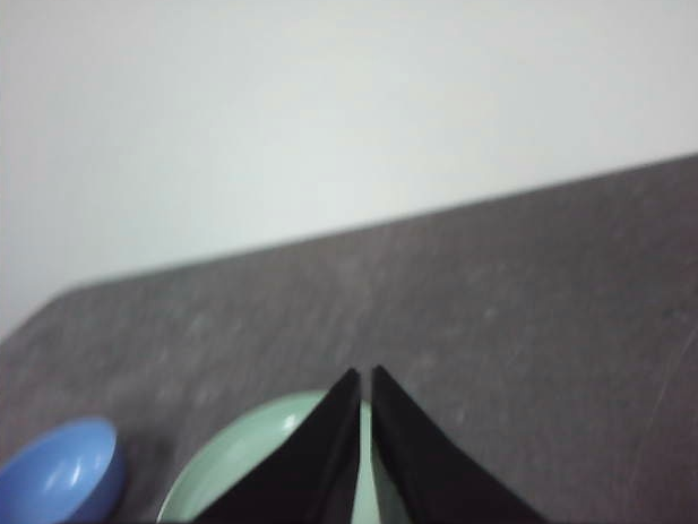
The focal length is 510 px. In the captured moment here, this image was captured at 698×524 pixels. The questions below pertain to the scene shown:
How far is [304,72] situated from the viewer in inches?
27.96

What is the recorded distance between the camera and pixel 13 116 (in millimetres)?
830

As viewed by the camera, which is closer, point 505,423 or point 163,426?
point 505,423

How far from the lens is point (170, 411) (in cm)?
57.2

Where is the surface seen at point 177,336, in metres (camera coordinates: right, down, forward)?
(-0.237, 0.103, 0.712)

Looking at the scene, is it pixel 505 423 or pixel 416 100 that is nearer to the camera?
pixel 505 423

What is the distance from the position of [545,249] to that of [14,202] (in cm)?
89.0

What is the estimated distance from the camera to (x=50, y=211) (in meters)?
0.921

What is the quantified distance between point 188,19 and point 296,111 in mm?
186

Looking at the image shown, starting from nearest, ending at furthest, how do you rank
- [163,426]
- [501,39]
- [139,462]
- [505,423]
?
1. [505,423]
2. [139,462]
3. [163,426]
4. [501,39]

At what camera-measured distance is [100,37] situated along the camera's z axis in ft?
2.431

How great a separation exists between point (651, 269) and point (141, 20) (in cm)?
71.2

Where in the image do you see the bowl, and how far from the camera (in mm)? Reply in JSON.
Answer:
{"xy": [54, 480], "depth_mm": 504}

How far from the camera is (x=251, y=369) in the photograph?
1.925 ft

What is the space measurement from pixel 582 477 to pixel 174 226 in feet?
2.442

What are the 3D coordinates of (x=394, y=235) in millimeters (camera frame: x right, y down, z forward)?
(67, -39, 754)

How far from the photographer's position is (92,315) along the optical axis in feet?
2.877

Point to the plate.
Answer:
(247,467)

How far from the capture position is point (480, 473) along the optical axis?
77 mm
